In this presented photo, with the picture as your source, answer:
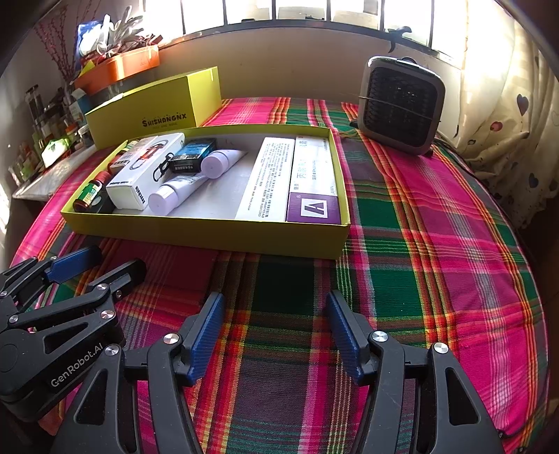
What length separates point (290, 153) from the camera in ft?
0.614

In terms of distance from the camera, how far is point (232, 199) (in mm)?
181

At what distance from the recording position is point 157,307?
12.1 cm

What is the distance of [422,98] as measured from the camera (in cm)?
18.3

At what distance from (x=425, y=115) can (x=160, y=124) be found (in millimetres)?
405

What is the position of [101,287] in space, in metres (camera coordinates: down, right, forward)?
(0.026, -0.097, 0.088)

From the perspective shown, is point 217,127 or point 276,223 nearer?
point 276,223

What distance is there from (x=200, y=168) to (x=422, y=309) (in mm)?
232

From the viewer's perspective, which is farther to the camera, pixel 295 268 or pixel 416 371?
pixel 295 268

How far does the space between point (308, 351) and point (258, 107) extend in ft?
1.370

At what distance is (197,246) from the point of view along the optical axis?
0.481 ft

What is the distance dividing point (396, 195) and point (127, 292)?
0.779ft

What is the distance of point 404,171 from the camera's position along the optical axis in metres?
0.216

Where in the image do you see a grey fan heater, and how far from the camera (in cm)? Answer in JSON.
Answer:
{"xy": [401, 104], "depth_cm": 20.6}

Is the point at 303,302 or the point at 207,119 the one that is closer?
the point at 303,302

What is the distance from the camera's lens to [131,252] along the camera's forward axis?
0.149m

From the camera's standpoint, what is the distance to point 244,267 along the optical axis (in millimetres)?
141

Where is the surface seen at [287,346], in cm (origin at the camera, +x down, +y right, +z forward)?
(5.8, 0.5, 10.8)
